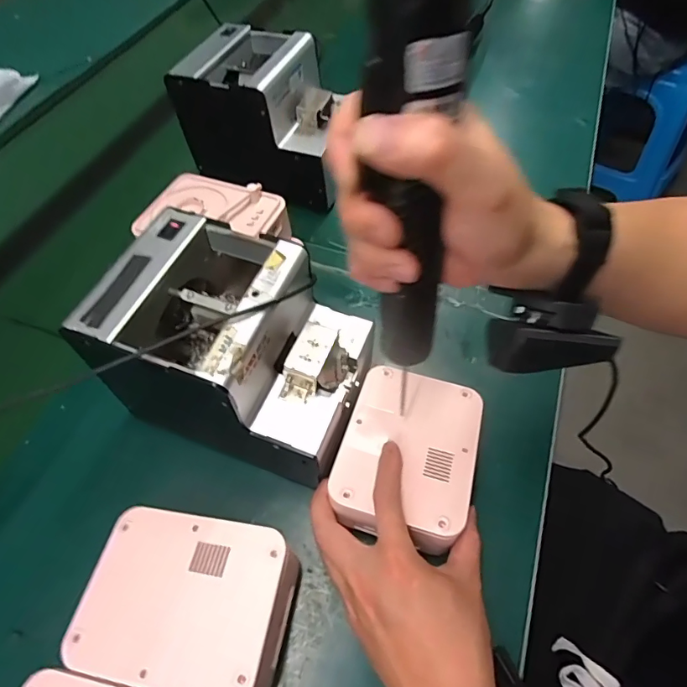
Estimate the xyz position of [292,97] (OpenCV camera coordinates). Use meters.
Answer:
(-0.057, -0.273, 0.516)

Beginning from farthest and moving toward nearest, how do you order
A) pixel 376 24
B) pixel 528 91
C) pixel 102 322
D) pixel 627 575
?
pixel 376 24, pixel 528 91, pixel 627 575, pixel 102 322

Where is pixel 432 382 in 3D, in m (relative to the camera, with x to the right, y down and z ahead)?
(0.075, 0.033, 0.394)

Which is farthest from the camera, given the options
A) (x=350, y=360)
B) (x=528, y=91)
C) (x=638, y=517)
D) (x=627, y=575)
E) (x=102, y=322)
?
(x=528, y=91)

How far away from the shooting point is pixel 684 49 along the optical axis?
3.936 feet

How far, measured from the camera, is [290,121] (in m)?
0.53

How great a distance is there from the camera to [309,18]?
3.844 ft

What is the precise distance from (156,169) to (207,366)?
45.3cm

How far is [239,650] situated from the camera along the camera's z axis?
28.1 centimetres

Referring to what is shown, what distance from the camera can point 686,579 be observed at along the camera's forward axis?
1.361ft

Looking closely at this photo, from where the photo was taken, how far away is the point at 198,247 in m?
0.37

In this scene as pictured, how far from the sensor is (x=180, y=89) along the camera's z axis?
50.4cm

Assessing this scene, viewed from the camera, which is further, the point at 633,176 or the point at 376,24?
the point at 633,176

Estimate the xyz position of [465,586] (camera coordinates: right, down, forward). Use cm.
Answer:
(7.7, 15.2, 29.6)

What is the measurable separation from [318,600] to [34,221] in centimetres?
53.9

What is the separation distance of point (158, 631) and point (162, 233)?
0.870 ft

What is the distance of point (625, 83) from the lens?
1.27m

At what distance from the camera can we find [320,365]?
33.9cm

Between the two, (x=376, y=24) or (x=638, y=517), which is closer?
(x=638, y=517)

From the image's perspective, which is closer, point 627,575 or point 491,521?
point 491,521

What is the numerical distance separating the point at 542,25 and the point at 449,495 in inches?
34.82

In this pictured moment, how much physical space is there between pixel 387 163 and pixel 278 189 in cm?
42.0

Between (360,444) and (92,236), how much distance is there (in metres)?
0.47
